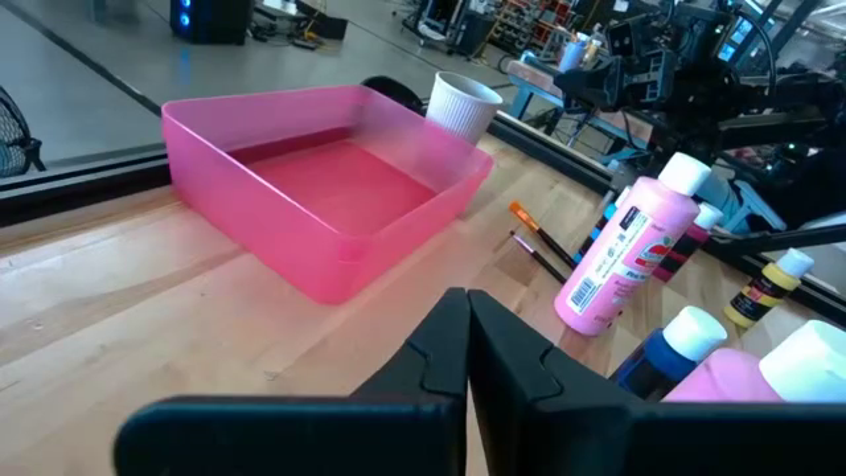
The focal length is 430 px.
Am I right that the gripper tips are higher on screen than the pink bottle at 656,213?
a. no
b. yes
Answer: a
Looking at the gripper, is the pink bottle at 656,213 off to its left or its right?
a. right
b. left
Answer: a
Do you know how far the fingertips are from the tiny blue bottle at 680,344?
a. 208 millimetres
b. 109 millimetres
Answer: a
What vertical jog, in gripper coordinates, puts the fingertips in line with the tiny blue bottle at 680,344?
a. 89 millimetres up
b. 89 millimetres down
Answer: b
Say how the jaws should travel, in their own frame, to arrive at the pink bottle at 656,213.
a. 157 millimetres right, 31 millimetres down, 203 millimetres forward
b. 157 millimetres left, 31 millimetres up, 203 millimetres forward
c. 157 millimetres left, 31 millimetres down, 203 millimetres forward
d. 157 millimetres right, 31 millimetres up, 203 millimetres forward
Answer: a
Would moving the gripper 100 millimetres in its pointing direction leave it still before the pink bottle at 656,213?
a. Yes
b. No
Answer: a
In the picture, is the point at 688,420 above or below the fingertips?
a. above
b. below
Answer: b
